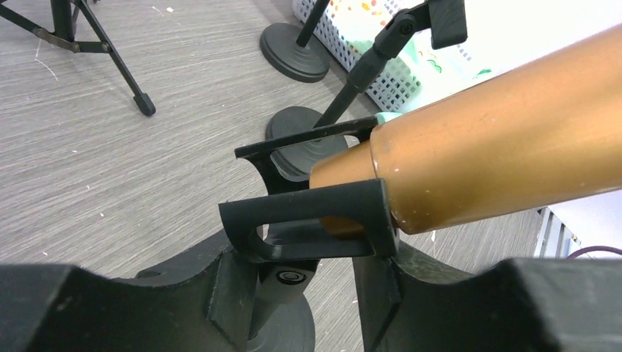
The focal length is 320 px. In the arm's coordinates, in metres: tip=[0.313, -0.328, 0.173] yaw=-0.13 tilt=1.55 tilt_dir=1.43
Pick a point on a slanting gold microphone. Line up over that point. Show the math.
Slanting gold microphone: pixel (508, 149)
Spot straight below the gripper: (224, 305)
Gap right in the picture: about 0.003 m
Gap up in the picture: about -0.035 m (measured in the arm's xy plane; from this camera angle, the point appears above the landing spot)
Picture right, in the arm's axes = (cos(yaw), sin(yaw)) = (cos(-0.13), sin(-0.13)) = (0.992, -0.130)
Picture up, in the arm's axes = (-sin(yaw), cos(yaw)) = (0.130, 0.992)
Move = gap right * picture right + gap up * picture up = 0.003 * (0.992, -0.130) + (-0.035) * (0.130, 0.992) = (-0.002, -0.035) m
New position = tip + move = (0.313, -0.328) + (-0.002, -0.035) = (0.311, -0.363) m
Distance to move = sqrt((-0.002)^2 + (-0.035)^2) = 0.035 m
Lined up before the move (within 0.02 m)? 0.035 >= 0.02, so no
